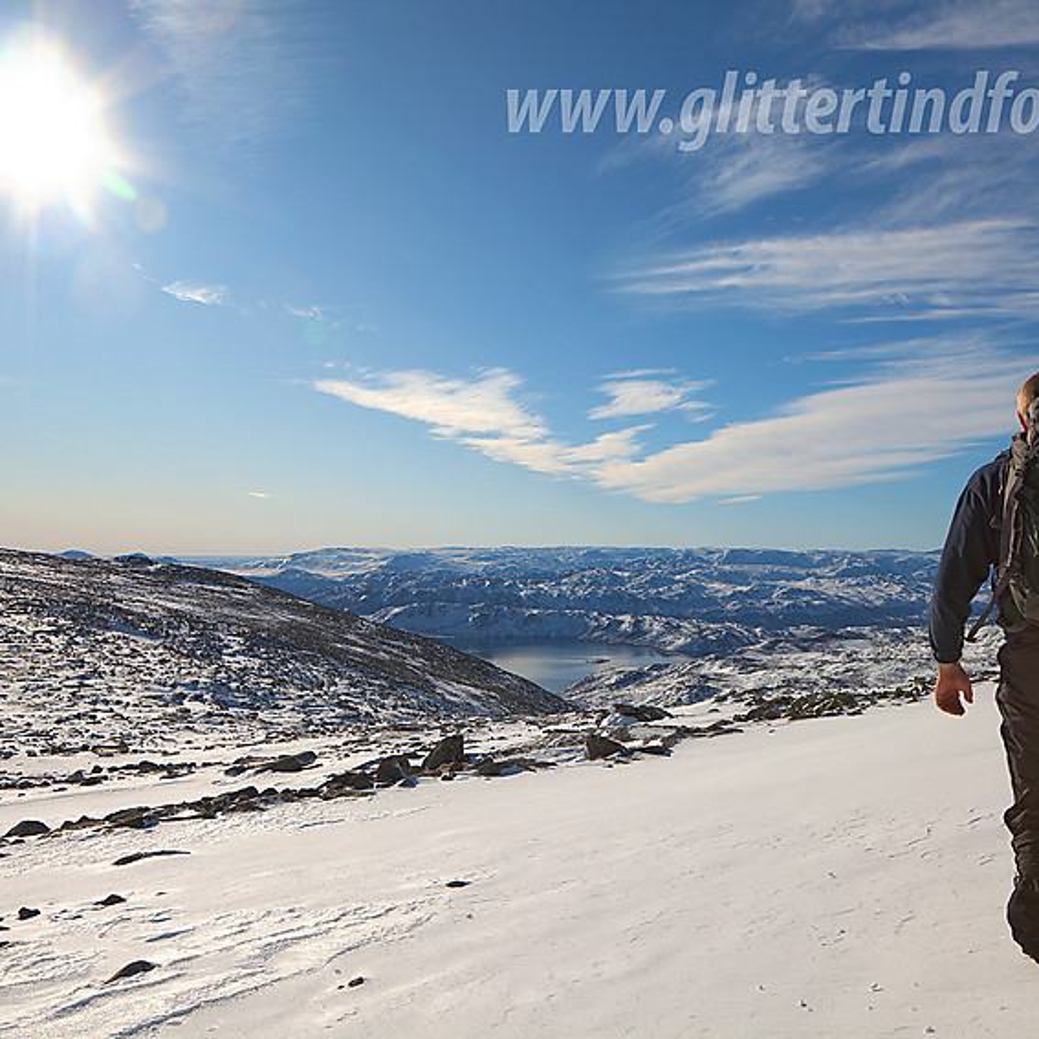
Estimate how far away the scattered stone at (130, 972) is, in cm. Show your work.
Edge pixels: (106, 980), (156, 964)
True size ~ 24.4 cm
Apparent size = sqrt((156 - 106)**2 + (980 - 964)**2) = 52 px
Focal length ~ 710 px
Depth = focal length * true size / apparent size = 710 * 24.4 / 52 = 333.2 cm
